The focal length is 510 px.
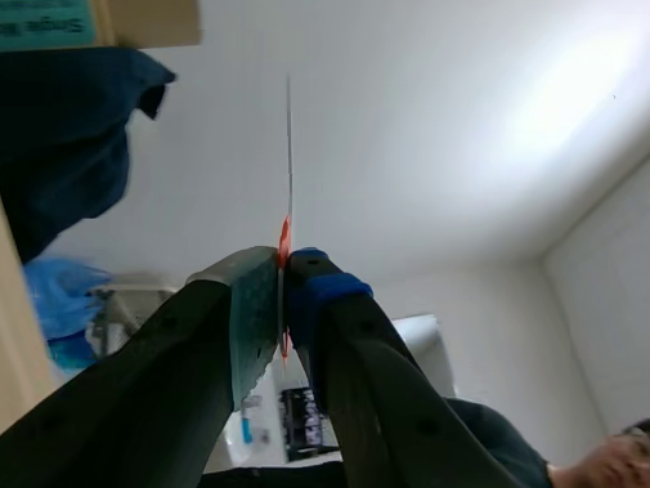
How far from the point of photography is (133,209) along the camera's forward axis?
5.516ft

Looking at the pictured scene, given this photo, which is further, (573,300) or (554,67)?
(573,300)

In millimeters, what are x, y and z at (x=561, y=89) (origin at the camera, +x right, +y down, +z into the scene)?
(660, -431, 1393)

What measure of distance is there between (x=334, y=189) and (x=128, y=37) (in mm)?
1216

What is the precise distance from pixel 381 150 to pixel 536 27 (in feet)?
1.80

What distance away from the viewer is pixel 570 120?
1526 mm

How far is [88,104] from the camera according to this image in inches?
20.20

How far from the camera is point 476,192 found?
188.6 centimetres

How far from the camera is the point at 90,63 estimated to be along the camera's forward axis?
0.50 meters

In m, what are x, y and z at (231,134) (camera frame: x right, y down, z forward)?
(-0.260, -0.303, 1.406)

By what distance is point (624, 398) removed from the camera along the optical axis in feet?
7.05

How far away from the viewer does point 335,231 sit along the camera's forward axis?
6.670ft

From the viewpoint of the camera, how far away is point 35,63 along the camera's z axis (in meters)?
0.48

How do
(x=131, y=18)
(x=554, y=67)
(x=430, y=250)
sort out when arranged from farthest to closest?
(x=430, y=250)
(x=554, y=67)
(x=131, y=18)

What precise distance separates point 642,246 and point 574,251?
442 millimetres

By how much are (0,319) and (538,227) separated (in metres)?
2.18

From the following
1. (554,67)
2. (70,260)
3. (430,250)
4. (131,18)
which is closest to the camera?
(131,18)

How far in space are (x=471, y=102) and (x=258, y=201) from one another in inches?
30.40

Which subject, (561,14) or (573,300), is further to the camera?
(573,300)

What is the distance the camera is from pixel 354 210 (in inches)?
74.97

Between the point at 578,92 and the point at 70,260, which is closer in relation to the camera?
the point at 578,92

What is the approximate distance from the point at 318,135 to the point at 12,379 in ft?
3.72

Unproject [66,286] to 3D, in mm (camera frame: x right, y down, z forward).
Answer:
(-960, 158, 1865)
